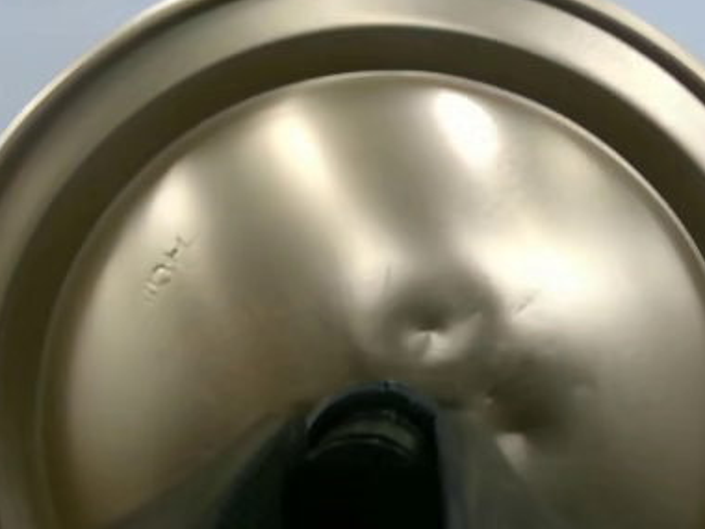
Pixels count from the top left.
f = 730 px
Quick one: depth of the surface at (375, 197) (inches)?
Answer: Approximately 6.5in
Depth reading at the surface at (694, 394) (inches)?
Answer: Approximately 6.1in
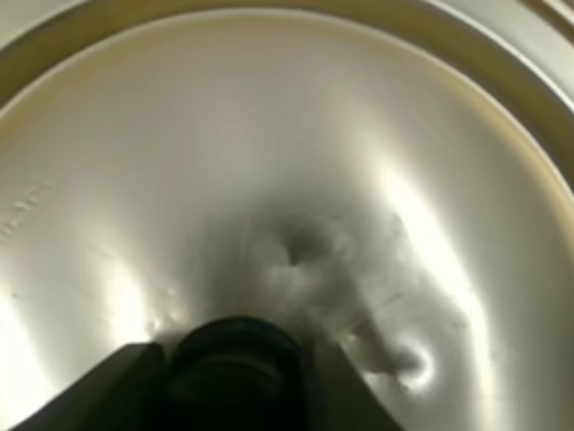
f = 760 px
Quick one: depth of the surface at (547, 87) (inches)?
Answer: Approximately 5.2in
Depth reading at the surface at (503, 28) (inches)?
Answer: Approximately 5.3in
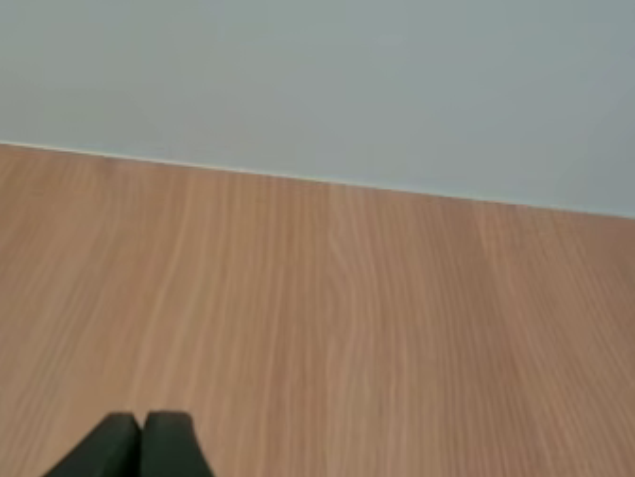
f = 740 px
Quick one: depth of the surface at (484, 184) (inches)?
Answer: Approximately 17.2in
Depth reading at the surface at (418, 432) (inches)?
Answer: Approximately 11.4in
